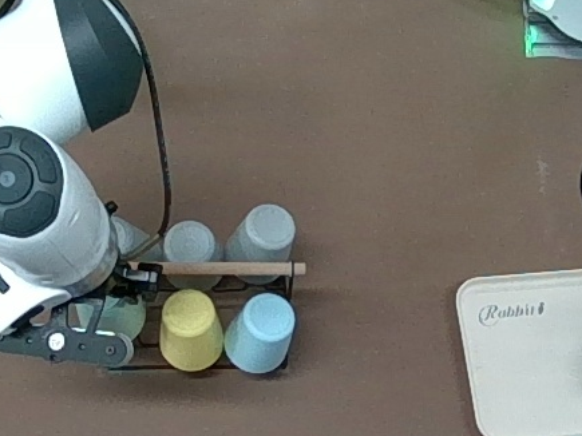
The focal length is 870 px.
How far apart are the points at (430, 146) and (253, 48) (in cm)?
28.9
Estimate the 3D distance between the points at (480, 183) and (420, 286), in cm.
17.8
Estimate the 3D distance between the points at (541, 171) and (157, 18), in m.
0.586
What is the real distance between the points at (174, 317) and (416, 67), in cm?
57.7
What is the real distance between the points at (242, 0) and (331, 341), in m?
0.537
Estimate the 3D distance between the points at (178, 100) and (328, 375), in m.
0.448
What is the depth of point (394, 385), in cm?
110.3
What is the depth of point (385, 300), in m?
1.139
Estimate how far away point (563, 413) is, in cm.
108.3
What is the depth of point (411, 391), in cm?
110.0
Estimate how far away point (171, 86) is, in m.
1.234
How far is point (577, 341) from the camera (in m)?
1.115
